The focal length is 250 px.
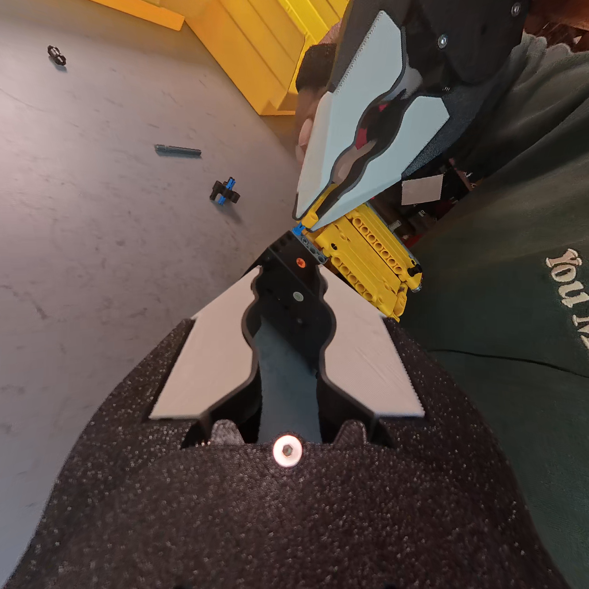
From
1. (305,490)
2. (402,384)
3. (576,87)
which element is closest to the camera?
(305,490)

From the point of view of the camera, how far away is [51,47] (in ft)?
0.569

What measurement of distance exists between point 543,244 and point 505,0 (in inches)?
5.66

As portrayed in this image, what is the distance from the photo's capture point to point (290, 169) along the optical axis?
1.128ft

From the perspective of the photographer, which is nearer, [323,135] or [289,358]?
[323,135]

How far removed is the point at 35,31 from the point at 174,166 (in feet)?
0.395

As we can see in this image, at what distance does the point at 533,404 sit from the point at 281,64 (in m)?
0.406

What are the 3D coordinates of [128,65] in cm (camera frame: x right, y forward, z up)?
(-15.0, 22.4, 20.7)

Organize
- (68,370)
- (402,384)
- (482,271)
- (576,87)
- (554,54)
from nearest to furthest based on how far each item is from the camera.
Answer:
(402,384), (68,370), (482,271), (576,87), (554,54)

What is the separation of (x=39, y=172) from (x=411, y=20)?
21.5 centimetres

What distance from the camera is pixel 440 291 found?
0.720ft

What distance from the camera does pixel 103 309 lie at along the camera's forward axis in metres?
0.135

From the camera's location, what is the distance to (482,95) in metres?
0.142

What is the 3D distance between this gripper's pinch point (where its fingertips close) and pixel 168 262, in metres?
0.089

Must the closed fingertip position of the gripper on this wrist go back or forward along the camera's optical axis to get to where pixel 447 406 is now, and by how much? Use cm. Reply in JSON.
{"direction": "back", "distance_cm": 8.8}

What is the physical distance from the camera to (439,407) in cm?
6.5

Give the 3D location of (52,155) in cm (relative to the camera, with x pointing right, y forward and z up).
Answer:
(-14.7, 15.0, 8.4)

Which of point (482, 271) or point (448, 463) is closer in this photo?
point (448, 463)

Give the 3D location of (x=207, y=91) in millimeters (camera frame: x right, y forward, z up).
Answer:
(-102, 289, 237)

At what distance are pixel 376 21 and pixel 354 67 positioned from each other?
2.0cm

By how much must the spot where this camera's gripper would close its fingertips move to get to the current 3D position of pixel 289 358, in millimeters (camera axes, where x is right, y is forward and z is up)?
(-4, 50, -67)

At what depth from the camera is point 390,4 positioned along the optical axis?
0.379ft

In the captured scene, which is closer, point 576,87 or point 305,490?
point 305,490

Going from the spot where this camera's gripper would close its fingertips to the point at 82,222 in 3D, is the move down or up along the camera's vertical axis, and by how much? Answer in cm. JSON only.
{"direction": "up", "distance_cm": 2.8}

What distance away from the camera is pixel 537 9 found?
4164 mm

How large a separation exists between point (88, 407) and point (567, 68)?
18.21 inches

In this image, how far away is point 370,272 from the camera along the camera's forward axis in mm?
168
